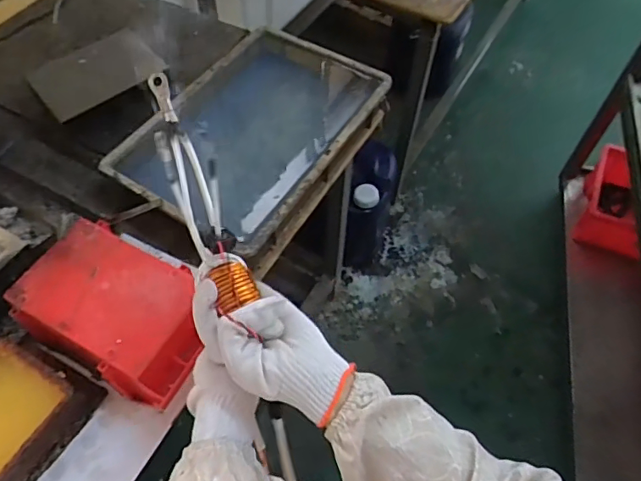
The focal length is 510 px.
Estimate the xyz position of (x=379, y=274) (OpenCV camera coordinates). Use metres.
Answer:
(0.205, 0.119, 1.752)

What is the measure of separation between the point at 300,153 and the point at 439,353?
97.5cm

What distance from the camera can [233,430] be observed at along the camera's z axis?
445 millimetres

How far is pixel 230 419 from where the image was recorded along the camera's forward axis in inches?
17.69

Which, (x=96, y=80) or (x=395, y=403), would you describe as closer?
(x=395, y=403)

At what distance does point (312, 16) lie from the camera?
245.8cm

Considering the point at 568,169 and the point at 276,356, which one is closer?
the point at 276,356

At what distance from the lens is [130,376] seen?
21.93 inches

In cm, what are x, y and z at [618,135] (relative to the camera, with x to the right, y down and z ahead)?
(103.2, -36.5, 175.5)

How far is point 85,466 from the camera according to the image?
2.020 ft

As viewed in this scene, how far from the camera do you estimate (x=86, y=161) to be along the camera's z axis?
912 millimetres

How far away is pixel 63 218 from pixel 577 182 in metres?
1.979

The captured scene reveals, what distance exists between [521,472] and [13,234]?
0.691 meters

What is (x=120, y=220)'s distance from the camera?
2.562 feet

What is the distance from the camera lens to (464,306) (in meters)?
1.704

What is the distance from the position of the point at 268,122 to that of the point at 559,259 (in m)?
1.312

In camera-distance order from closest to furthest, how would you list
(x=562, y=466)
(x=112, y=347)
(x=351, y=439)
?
(x=351, y=439) → (x=112, y=347) → (x=562, y=466)

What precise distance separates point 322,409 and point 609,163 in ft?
6.242

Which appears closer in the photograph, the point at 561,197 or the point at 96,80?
the point at 96,80

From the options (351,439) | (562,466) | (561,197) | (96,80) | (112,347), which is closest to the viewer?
(351,439)

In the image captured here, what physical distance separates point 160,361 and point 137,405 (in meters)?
0.117

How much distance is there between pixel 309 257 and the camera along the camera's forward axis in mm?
1635

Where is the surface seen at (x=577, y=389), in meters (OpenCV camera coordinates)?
(0.731, 0.424, 1.445)
